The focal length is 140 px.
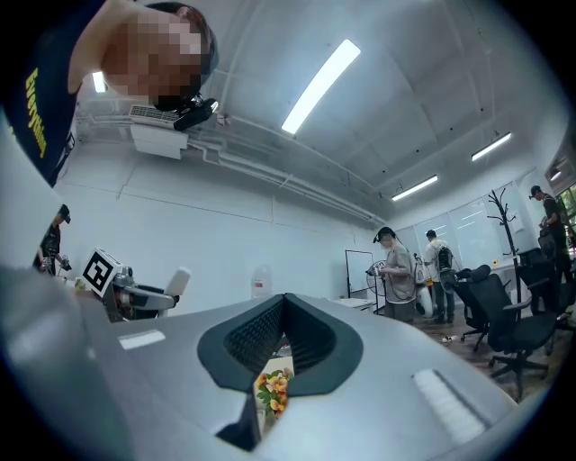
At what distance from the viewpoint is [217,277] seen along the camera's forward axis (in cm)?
170.2

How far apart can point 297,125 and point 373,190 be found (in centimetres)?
346.1

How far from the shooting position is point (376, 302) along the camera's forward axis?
2862 mm

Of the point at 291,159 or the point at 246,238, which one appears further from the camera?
the point at 291,159

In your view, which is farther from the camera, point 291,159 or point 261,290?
point 291,159

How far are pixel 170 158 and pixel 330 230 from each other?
359.5 cm

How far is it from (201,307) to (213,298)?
0.687 feet

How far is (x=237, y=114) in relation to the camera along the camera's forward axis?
1860mm

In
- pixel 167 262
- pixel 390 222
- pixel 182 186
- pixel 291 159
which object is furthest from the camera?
pixel 390 222

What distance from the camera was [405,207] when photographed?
3.50m

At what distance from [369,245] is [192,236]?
453.1 cm

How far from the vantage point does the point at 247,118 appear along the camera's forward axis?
194.1cm

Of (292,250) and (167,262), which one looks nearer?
(167,262)

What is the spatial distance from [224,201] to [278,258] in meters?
1.31

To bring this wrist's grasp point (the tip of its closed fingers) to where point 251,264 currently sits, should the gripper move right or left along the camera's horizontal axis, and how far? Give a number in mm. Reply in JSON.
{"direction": "left", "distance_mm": 539}

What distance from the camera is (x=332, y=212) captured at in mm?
3431

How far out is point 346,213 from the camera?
12.265 feet

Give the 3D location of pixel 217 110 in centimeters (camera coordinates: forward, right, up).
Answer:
(122.7, -84.2, 141.7)

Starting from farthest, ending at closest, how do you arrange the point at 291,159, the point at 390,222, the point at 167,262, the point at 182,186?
the point at 390,222
the point at 291,159
the point at 182,186
the point at 167,262

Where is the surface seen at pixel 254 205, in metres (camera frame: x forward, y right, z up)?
(2.353, -0.584, 0.390)

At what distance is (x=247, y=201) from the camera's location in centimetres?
232.0

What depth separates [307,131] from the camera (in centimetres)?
231.5

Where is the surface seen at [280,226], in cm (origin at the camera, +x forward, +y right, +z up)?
(248.2, -12.7, 2.4)

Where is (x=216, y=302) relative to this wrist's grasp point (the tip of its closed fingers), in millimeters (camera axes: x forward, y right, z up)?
(1475, -949, -964)

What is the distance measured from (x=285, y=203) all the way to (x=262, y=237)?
894 millimetres

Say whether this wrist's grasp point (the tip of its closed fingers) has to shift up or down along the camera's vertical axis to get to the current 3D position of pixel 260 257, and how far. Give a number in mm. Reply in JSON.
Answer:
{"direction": "down", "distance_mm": 413}

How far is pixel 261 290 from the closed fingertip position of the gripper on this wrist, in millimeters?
1844
